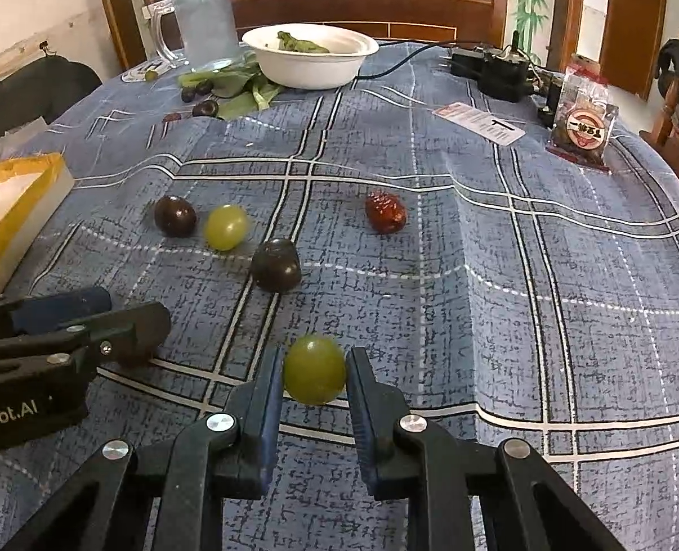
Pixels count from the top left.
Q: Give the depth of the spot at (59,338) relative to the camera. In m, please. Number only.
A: 0.083
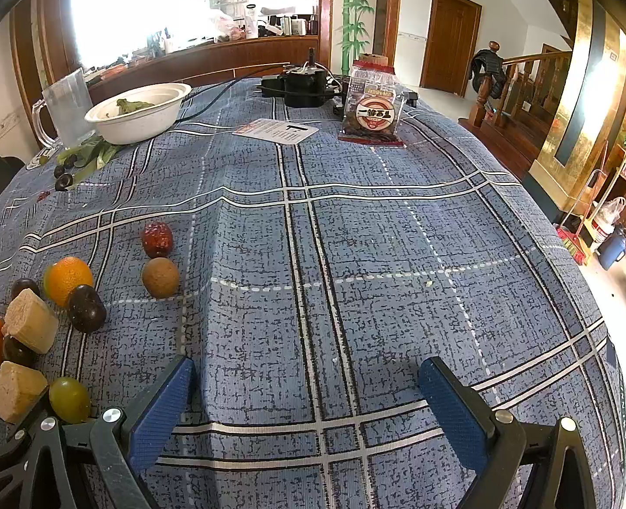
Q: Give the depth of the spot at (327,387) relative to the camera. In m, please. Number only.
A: 0.102
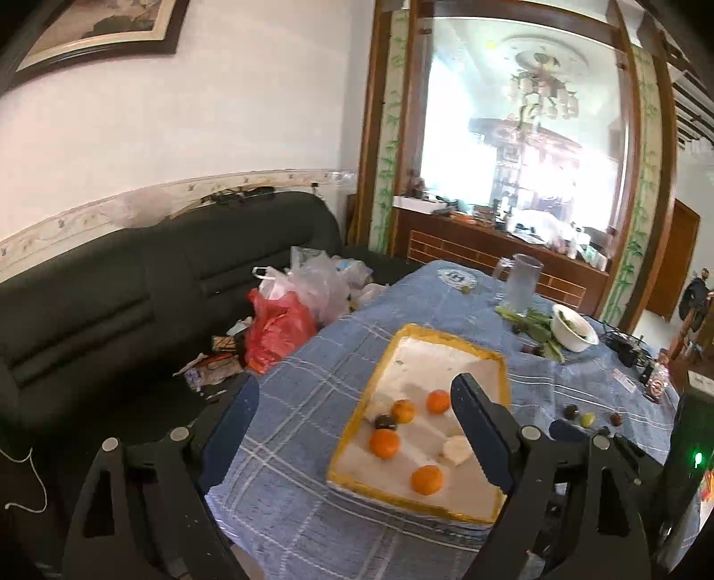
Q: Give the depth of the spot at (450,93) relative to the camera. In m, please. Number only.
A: 1.155
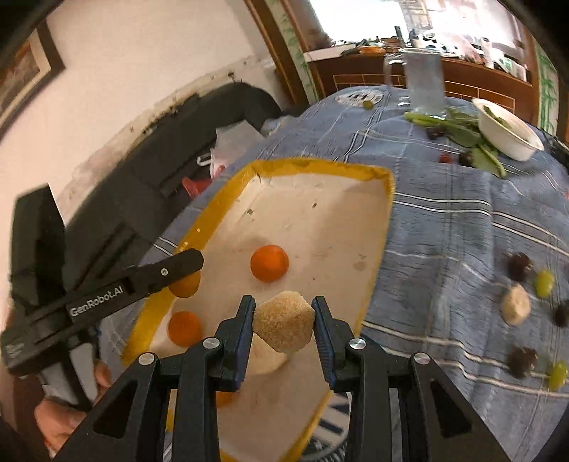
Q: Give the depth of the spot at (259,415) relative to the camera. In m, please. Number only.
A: 0.130
